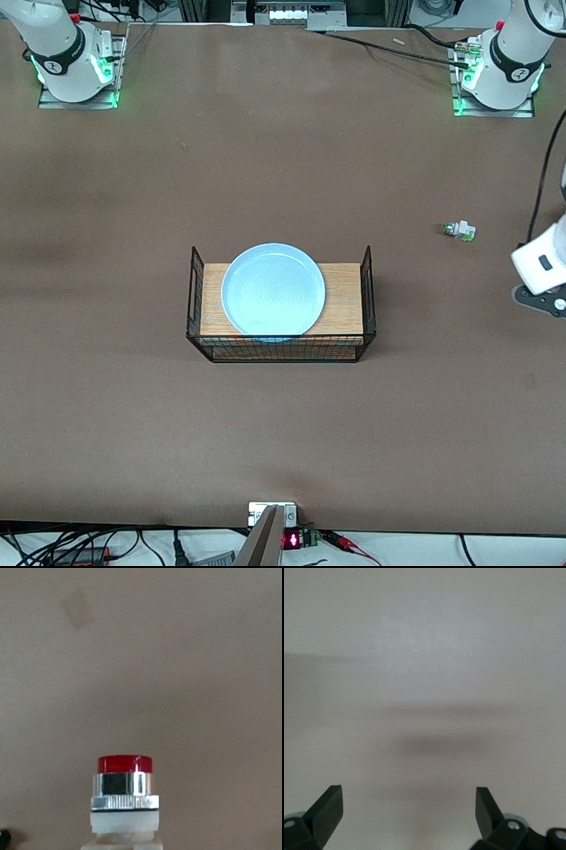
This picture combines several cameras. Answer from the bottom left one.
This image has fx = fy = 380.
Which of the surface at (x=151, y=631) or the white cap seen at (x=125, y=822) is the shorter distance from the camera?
the white cap seen at (x=125, y=822)
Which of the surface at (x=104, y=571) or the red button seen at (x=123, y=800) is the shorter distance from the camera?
the red button seen at (x=123, y=800)
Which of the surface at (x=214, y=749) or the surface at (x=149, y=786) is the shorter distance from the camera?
the surface at (x=149, y=786)
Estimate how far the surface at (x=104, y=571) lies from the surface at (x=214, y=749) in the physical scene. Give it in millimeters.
187 millimetres
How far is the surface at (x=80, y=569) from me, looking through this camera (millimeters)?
340 millimetres
